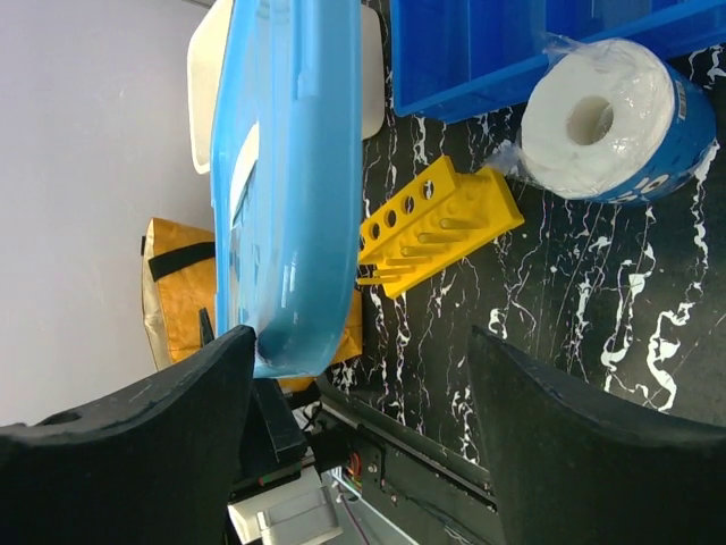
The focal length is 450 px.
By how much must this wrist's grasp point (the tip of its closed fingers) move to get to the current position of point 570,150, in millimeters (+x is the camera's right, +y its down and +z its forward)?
(155, -115, 184)

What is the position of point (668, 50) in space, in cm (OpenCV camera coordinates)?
(23.9, -18.0, 34.8)

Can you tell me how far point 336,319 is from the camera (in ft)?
0.427

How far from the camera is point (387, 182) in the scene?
2.129 ft

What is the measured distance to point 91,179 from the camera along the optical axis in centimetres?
73.5

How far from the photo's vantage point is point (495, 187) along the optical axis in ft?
1.609

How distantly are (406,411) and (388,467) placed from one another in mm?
106

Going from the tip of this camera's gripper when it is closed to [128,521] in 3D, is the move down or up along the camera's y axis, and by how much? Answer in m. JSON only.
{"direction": "down", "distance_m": 0.019}

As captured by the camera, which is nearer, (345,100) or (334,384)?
(345,100)

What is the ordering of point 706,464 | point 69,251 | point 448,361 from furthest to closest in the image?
point 69,251
point 448,361
point 706,464

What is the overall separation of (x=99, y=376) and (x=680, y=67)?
0.919 m

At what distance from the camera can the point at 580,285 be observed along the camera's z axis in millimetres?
439

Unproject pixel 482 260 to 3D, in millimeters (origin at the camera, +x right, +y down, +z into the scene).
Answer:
(137, -20, 528)

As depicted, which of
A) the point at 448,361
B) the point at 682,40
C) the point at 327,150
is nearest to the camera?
the point at 327,150

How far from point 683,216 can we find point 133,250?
0.806 m

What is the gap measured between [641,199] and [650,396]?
177 mm

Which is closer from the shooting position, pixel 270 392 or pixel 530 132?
pixel 270 392

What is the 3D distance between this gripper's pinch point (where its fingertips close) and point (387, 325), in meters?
0.523

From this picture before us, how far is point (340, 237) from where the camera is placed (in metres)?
0.123

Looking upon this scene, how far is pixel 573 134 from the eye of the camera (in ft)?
1.099

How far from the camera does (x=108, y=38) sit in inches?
28.41

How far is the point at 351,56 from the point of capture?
0.123 meters

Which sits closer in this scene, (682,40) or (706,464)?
(706,464)

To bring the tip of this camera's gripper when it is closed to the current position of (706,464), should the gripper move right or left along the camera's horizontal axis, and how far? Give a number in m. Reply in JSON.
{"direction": "right", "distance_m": 0.038}

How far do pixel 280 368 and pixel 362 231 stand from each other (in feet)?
1.434

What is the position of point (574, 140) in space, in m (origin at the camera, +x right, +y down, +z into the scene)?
(0.157, -0.104, 0.334)

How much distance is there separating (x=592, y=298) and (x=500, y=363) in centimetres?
37.3
